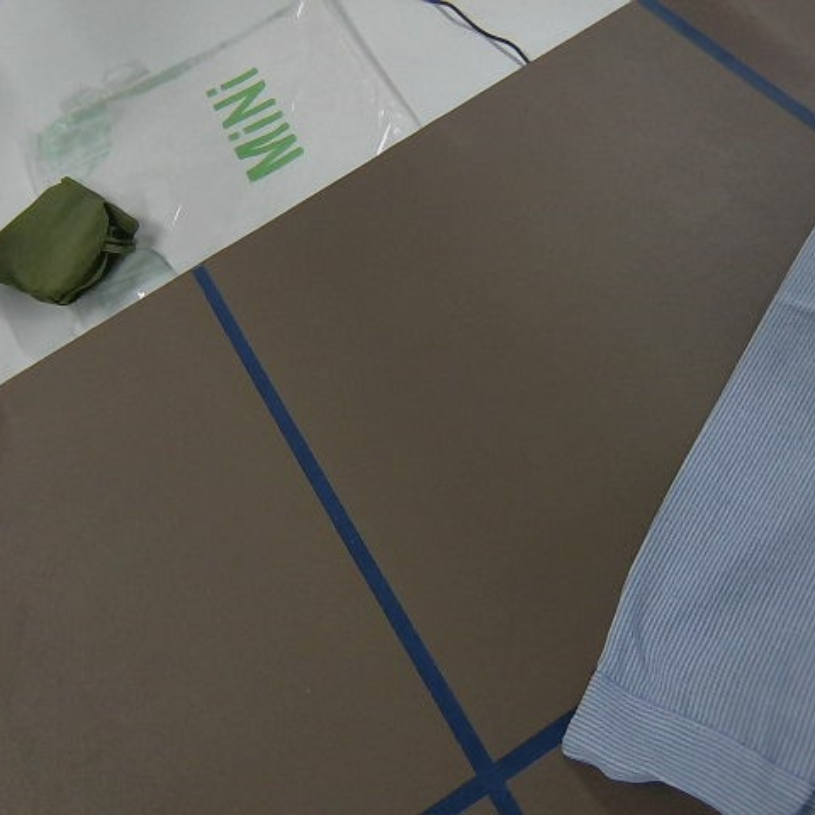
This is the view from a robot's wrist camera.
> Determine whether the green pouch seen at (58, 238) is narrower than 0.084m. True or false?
False.
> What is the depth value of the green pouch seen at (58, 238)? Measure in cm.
71.5cm.
